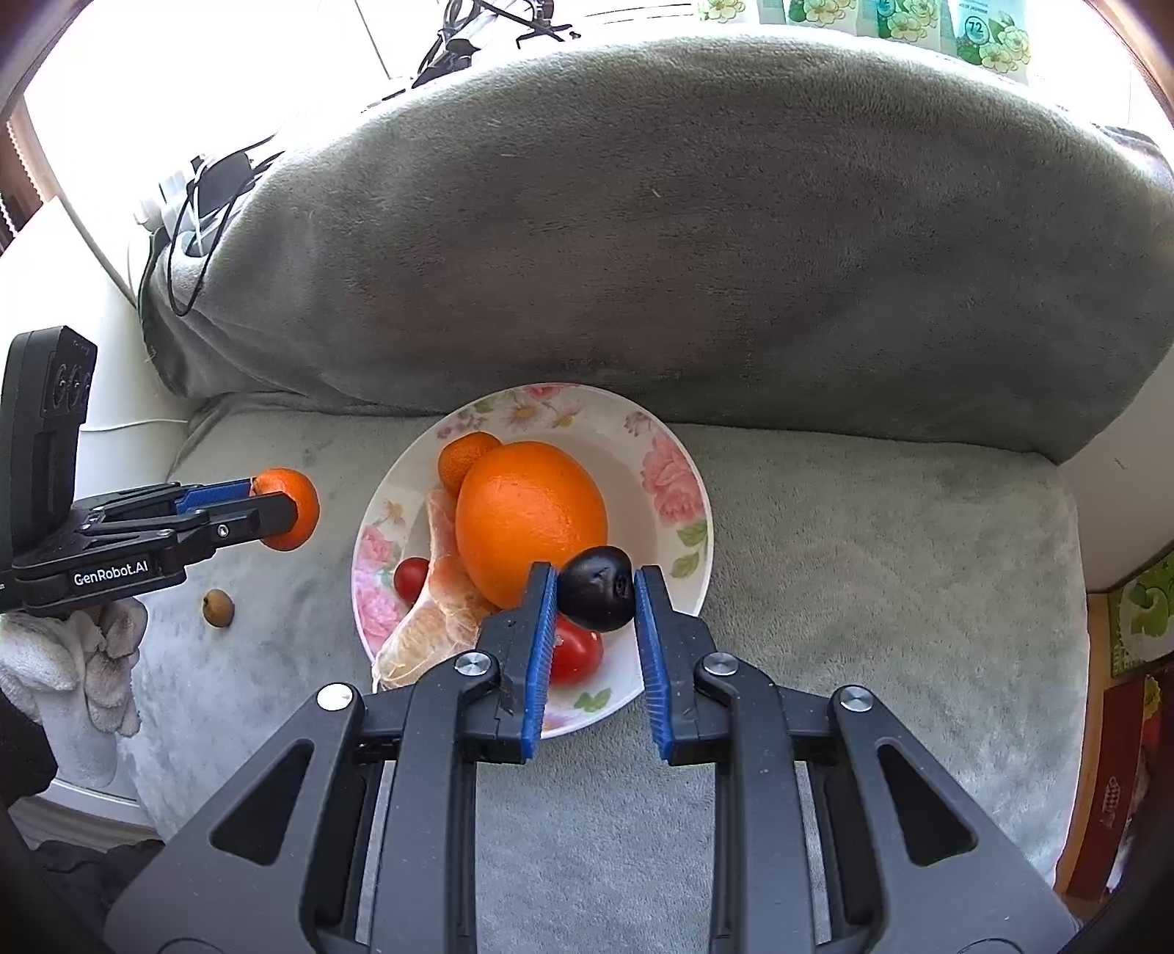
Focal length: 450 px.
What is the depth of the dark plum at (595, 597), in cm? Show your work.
True span ≈ 2.4 cm
Endpoints: (593, 547), (598, 633)
Apparent span = sqrt((598 - 593)^2 + (633 - 547)^2) = 86 px
Distance from the camera = focal length * true span / apparent span = 450 * 2.4 / 86 = 12.6 cm
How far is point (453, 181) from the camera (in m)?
0.142
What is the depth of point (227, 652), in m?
0.231
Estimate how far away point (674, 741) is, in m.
0.061
